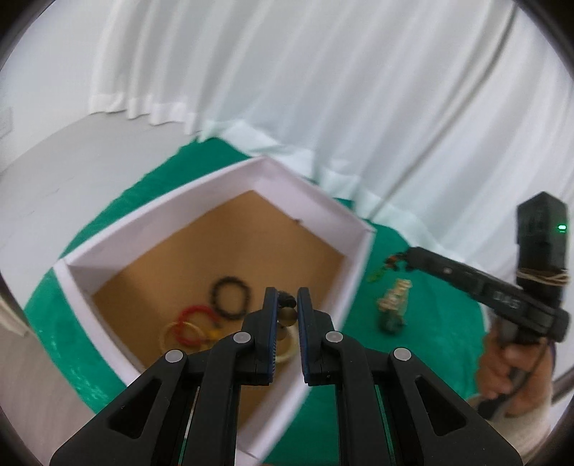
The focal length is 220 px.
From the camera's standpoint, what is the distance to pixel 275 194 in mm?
520

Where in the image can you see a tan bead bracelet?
[287, 315]

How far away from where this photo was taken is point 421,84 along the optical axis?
0.404 meters

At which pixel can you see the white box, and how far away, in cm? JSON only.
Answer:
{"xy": [353, 275], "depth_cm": 34.0}

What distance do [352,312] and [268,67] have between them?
66.8 cm

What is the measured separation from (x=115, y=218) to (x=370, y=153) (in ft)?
2.190

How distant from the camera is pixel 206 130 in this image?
1.987ft

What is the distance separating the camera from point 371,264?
54.8 centimetres

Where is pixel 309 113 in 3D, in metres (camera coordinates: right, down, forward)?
(0.069, -0.356, 0.564)

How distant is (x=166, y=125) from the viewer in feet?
2.134

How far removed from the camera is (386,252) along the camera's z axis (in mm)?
612

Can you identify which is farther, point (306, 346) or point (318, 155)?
point (318, 155)

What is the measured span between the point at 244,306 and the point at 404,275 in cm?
47.9

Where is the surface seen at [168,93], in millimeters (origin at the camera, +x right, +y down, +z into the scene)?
(-405, -498, 565)

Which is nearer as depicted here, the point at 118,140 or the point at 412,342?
the point at 412,342

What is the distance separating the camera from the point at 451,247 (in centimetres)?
64.2

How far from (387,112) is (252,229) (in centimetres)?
48.1

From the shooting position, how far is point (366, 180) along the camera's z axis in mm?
634

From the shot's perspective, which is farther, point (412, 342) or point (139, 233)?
point (412, 342)
